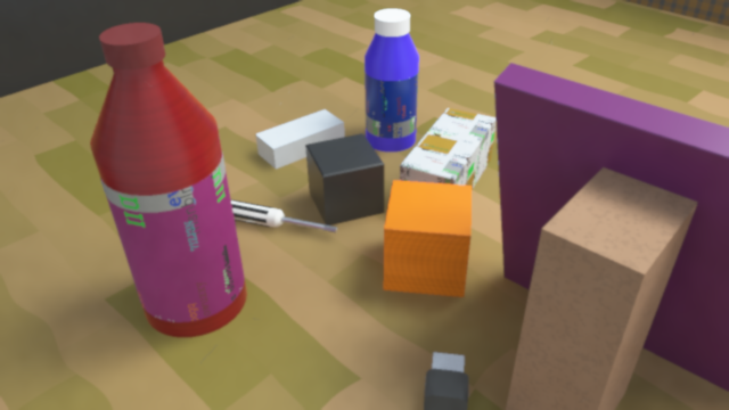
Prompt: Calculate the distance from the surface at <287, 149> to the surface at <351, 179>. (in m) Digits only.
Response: 0.108

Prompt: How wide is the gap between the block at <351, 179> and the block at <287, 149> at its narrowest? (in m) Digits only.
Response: 0.051

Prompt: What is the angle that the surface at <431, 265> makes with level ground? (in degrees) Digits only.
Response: 90

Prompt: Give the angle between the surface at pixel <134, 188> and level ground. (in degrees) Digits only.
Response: 90

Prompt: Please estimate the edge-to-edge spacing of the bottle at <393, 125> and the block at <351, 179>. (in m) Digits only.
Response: 0.052

